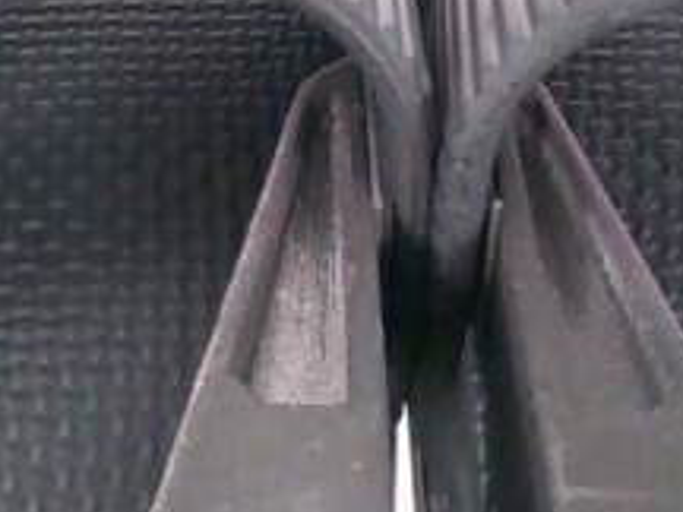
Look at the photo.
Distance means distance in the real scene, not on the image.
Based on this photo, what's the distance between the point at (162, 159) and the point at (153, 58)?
~0.013 m.

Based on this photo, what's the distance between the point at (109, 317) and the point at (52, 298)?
~0.007 m.

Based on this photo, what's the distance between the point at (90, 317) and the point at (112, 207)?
~0.013 m.

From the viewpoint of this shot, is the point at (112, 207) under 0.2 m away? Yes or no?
Yes.

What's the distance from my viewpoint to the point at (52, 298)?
~0.117 m.

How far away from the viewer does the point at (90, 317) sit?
~0.116 m.

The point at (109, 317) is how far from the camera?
~0.116 m.

